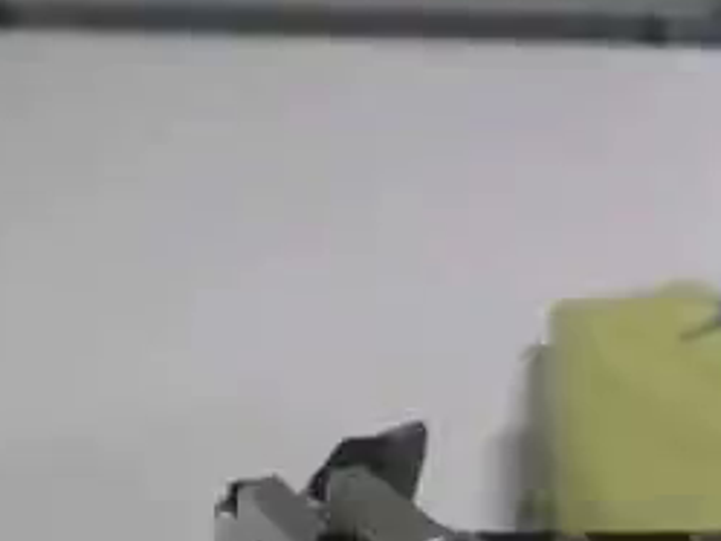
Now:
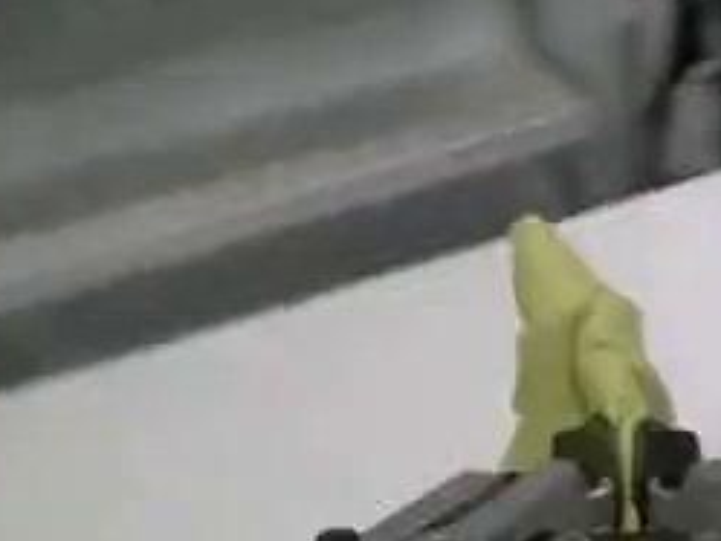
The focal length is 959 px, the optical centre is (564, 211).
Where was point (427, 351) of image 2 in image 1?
[479, 118]
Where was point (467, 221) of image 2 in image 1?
hidden
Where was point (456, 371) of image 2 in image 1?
[506, 143]
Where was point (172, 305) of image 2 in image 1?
hidden
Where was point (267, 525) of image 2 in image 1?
[257, 217]
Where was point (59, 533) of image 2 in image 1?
[29, 164]
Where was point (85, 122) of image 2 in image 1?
out of view
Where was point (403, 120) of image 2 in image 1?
out of view
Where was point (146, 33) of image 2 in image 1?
out of view
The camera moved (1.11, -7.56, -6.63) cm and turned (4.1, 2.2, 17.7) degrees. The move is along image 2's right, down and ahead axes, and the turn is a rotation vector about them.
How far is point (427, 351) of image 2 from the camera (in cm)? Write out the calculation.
In image 1: (479, 118)
Lens distortion: small
Without the rotation = (479, 118) rotated by (-4.1, -2.2, -17.7) degrees = (429, 221)
Shift in y = 221 - 351 = -130 px
Pixels from centre = 221 - 211 = 10 px
Depth = (focal length * move down - pixels from centre * move ahead) / shift = (959 * (-7.56) - 10 * (-6.63)) / (-130) = (-7250.04 - (-66.3)) / (-130) = -7183.74 / (-130) = 55.3 cm
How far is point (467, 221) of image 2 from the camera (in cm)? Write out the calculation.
In image 1: hidden, so can't triangulate
Estimated depth: about 149.2 cm
